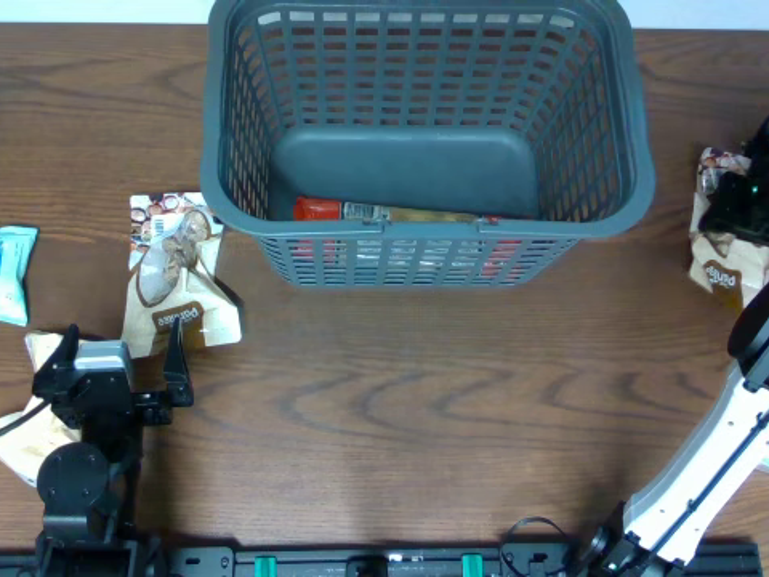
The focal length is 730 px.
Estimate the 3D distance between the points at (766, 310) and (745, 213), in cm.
32.6
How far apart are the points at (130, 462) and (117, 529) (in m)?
0.060
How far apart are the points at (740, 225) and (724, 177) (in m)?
0.062
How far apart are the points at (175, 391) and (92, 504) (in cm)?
15.8
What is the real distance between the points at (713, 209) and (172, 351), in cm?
65.6
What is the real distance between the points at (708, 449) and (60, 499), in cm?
54.3
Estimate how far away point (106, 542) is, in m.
0.614
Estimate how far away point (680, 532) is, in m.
0.666
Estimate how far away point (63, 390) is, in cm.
68.3
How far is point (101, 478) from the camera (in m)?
0.585
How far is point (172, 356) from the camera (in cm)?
71.6
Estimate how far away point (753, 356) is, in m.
0.592
